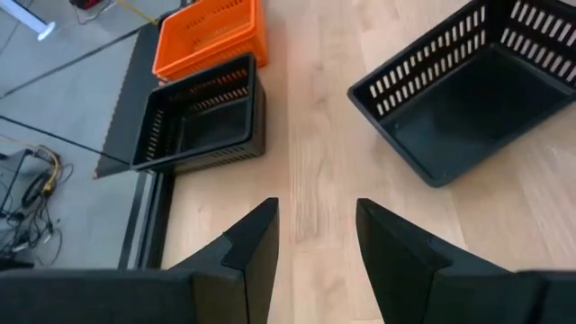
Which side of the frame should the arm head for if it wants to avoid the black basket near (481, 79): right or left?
left
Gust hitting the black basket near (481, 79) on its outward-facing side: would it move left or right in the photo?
left
